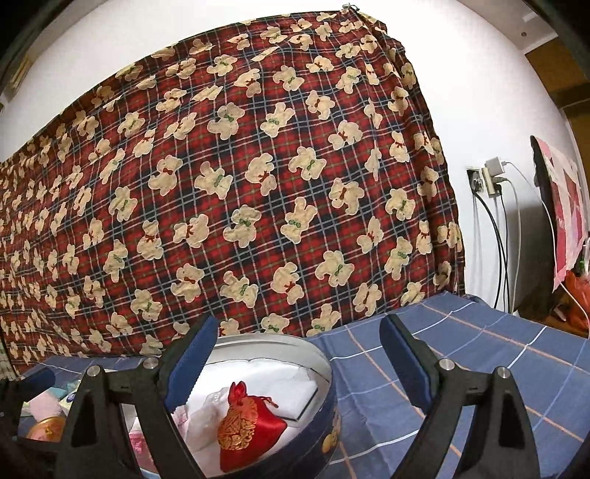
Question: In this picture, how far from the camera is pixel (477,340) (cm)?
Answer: 24.5cm

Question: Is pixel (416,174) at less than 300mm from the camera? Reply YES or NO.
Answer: NO

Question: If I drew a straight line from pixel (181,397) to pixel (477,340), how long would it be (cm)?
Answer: 37.3cm

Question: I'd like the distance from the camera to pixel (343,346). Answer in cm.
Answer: 36.5cm

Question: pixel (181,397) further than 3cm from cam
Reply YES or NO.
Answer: YES

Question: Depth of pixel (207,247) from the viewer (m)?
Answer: 0.393m

